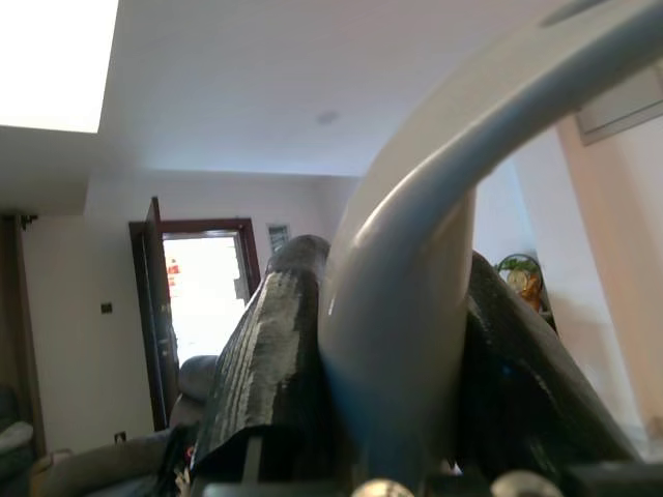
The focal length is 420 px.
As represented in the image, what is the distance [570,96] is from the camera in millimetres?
61

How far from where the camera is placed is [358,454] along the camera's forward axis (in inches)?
2.41

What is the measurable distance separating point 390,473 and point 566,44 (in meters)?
0.068

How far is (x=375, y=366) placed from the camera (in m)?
0.058

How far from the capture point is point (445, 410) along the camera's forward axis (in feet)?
0.200

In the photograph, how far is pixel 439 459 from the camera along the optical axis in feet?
0.205

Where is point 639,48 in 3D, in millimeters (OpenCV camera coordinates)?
(43, -27, 58)

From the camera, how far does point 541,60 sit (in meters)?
0.063

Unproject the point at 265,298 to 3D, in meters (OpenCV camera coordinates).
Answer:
(-0.011, 0.009, 0.066)

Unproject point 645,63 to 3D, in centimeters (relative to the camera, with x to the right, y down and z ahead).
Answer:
(4.5, -2.6, 6.0)

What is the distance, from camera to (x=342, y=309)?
58 millimetres

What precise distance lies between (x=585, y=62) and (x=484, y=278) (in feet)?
0.112

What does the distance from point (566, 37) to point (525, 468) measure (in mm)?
64

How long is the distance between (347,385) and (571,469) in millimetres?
35

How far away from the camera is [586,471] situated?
61mm

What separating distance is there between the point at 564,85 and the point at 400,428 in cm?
5.5

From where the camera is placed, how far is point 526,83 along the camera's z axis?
0.062m
